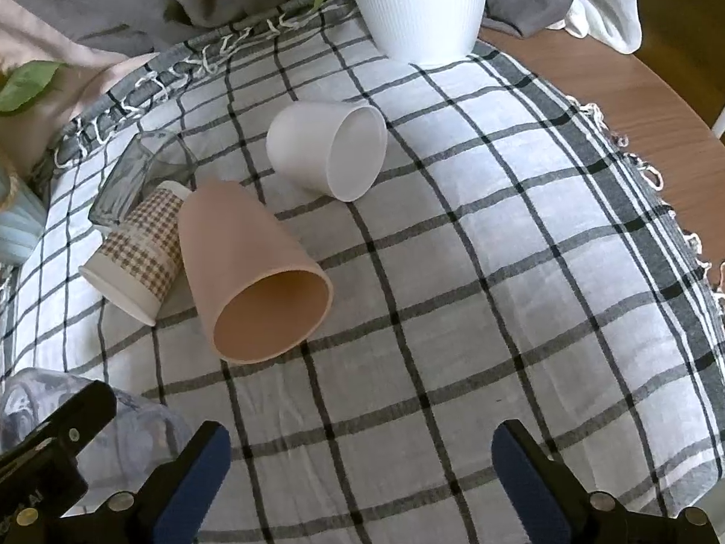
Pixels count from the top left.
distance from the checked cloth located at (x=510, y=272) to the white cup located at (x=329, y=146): 137 mm
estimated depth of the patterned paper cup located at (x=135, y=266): 212 mm
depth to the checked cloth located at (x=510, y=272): 222 mm
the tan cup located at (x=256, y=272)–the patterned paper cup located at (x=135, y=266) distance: 107 mm
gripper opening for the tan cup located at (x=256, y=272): 64 mm
